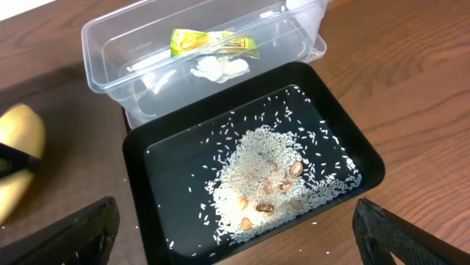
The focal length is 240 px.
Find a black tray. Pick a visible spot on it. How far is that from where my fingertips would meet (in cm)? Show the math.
Where the fingertips would meet: at (232, 219), depth ≈ 9.5 cm
Black tray: at (164, 137), depth ≈ 33.5 cm
Ahead = object depth − fingertip depth = 33.5 − 9.5 = 24.0 cm
Right of the fingertips ≈ -9.6 cm
Down from the fingertips ≈ -2.7 cm
Straight-line distance = √(ahead² + right² + down²) = √(24.0² + (-9.6)² + (-2.7)²) = 26.0 cm
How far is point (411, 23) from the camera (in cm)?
37.0
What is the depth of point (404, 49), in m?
0.351
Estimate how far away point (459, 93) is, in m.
0.311
